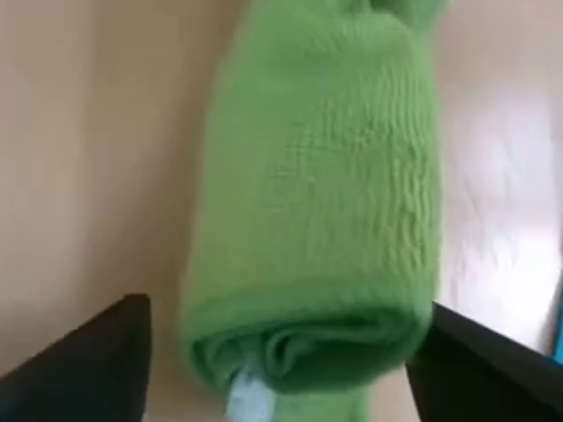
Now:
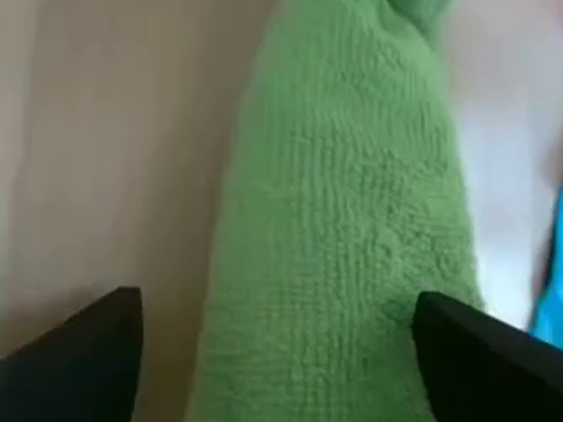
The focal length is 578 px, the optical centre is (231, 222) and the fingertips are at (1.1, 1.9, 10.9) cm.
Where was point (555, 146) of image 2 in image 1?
out of view
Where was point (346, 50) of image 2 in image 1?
[315, 51]
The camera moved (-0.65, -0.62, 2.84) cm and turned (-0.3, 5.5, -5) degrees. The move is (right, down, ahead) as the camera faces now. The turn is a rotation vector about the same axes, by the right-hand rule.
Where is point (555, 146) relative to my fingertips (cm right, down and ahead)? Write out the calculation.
Same point in image 1: out of view, so can't triangulate
Depth by eye ≈ 29.4 cm
Right of the camera = (x - centre x) * depth / focal length = (555 - 231) * 29.4 / 578 = 16.5 cm
Down from the camera = (y - centre y) * depth / focal length = (146 - 222) * 29.4 / 578 = -3.9 cm
From the fingertips = (right, down, depth) - fingertips = (16.5, -3.9, 29.4) - (1.1, 1.9, 10.9) = (15.4, -5.8, 18.5) cm
Would the fingertips close on that exact spot? no
